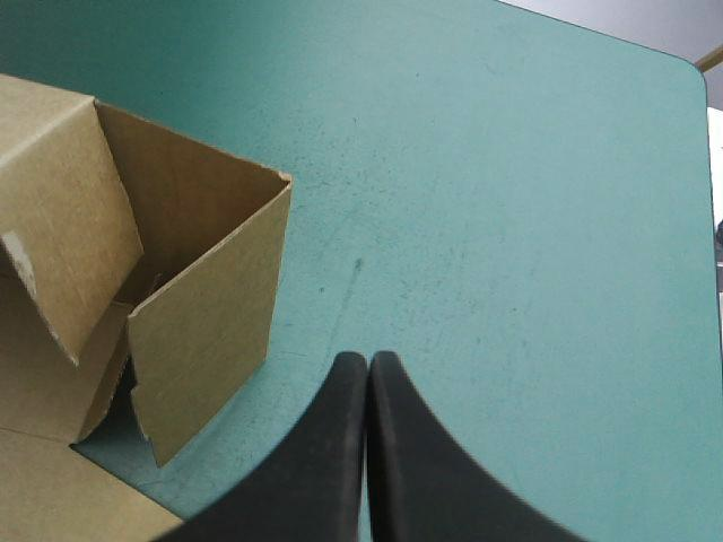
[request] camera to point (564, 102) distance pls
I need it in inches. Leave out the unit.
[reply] 22.5
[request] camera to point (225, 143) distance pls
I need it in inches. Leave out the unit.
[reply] 19.1
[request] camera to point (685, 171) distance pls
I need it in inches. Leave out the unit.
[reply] 22.0
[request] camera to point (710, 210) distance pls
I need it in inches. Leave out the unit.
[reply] 21.4
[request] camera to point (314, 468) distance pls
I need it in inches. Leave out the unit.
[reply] 3.0
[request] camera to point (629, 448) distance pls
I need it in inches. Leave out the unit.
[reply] 16.7
